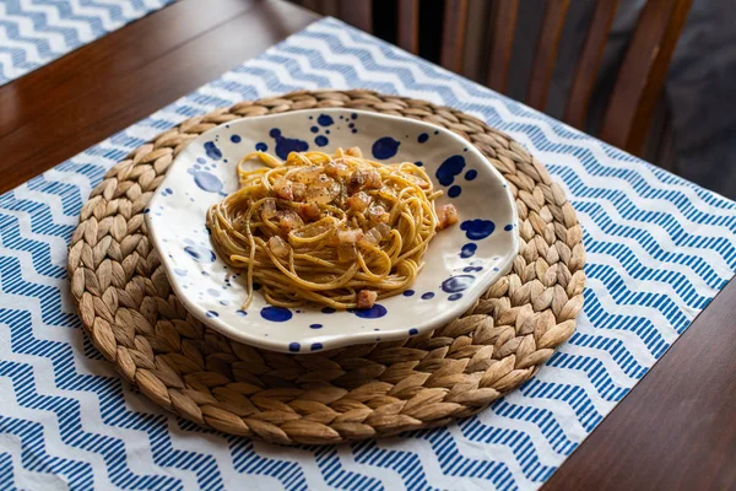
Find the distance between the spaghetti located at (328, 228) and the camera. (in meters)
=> 0.881m
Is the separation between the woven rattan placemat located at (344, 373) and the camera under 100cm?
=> yes
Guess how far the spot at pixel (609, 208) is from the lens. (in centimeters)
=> 95.4cm
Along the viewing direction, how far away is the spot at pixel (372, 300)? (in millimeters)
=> 838mm
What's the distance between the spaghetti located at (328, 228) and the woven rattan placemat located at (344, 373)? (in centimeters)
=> 11.6cm
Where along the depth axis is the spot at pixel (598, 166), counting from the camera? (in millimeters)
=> 993mm
